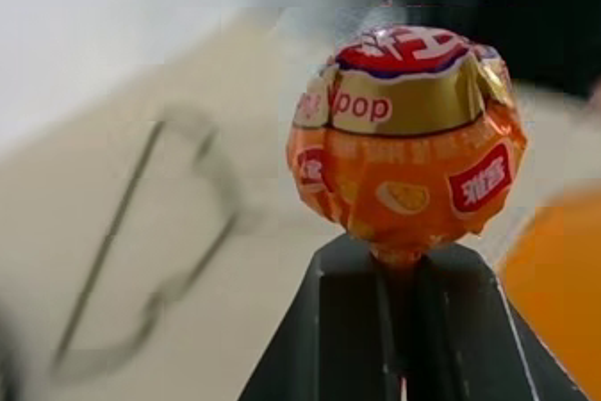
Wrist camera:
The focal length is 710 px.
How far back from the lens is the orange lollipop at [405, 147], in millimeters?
about 75 mm
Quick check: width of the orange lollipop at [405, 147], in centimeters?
about 2.6 cm
